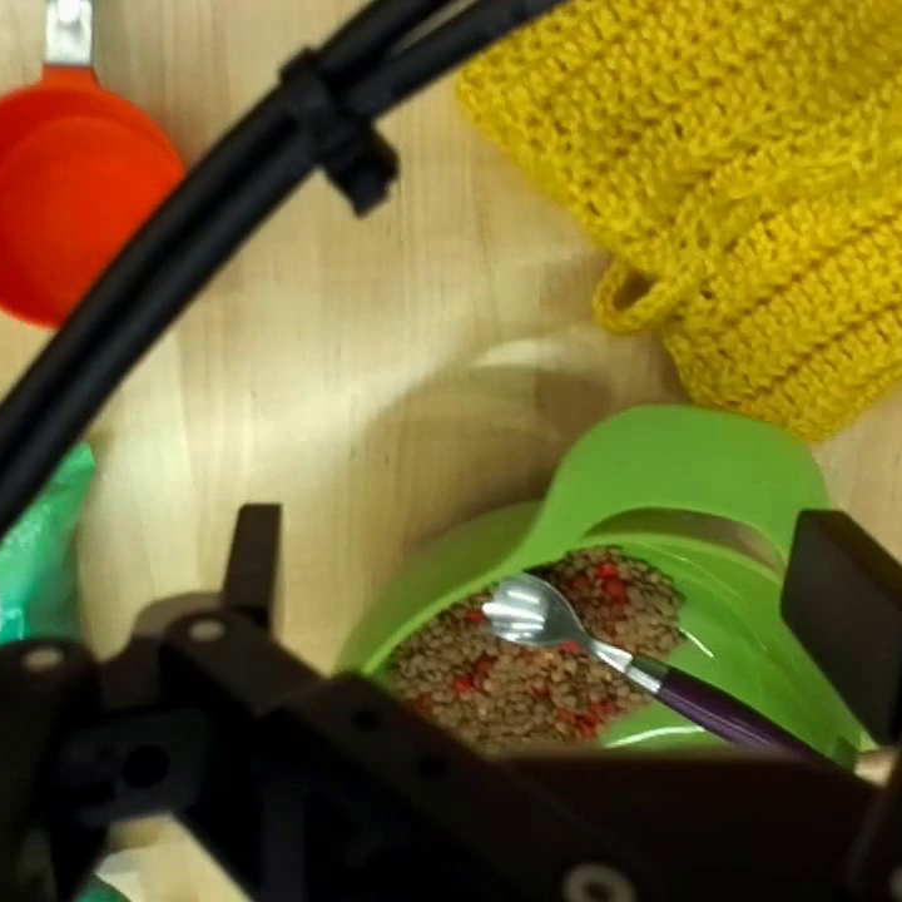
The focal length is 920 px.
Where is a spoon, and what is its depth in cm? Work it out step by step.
Location: (697, 699)
Endpoints: (492, 596), (781, 727)
Apparent size = √((781 − 492)² + (727 − 596)²) = 317 px
Physical size ≈ 12.9 cm
Distance from the camera = focal length × physical size ÷ apparent size = 920 × 12.9 ÷ 317 = 37.4 cm
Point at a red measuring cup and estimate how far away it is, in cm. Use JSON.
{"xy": [51, 208], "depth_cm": 30.2}
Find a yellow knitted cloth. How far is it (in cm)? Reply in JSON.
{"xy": [823, 212], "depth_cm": 30.5}
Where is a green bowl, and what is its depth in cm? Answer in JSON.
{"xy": [683, 459], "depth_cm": 27.6}
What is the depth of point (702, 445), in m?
0.279
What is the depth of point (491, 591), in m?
0.361
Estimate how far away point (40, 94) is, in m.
0.275
